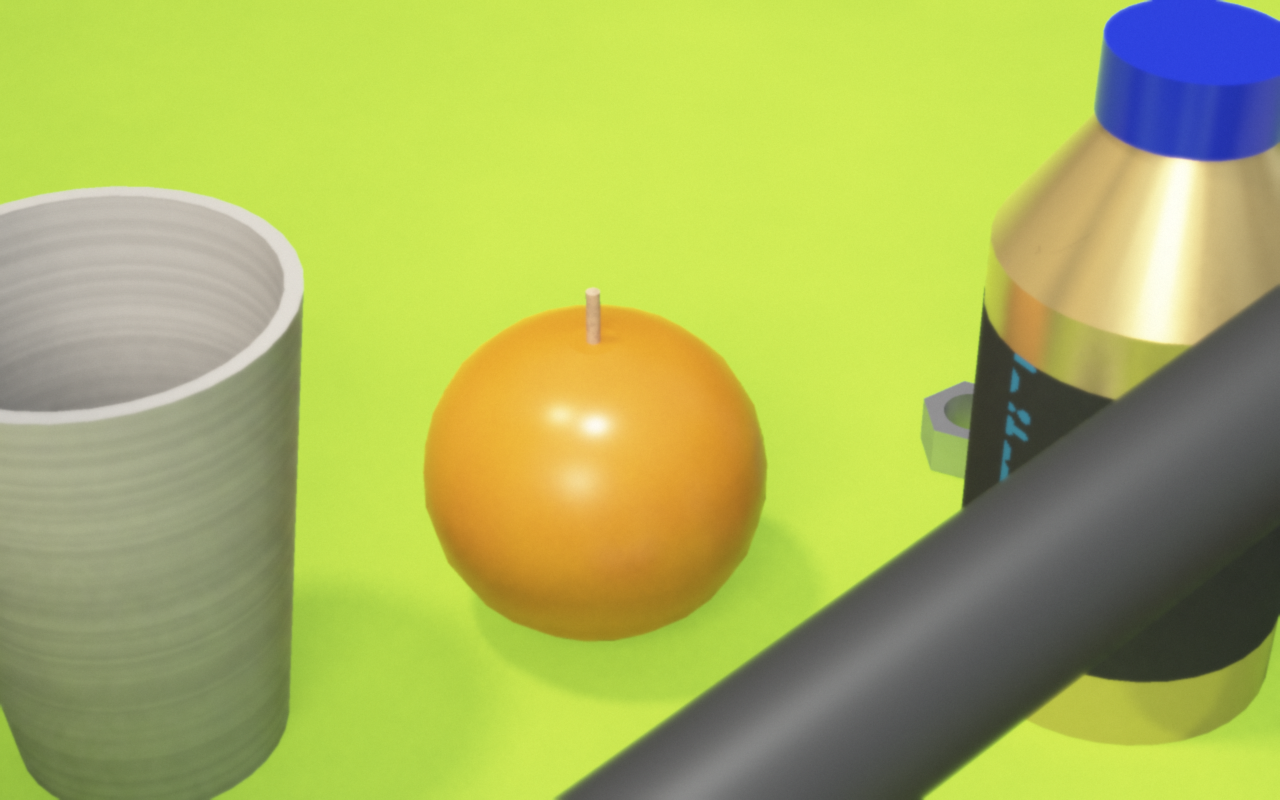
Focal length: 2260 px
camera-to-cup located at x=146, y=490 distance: 33.5 cm
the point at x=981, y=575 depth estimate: 23.1 cm
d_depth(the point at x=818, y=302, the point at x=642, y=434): 12.8 cm
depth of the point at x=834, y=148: 57.1 cm
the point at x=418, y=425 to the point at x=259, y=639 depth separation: 10.1 cm
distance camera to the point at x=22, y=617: 35.2 cm
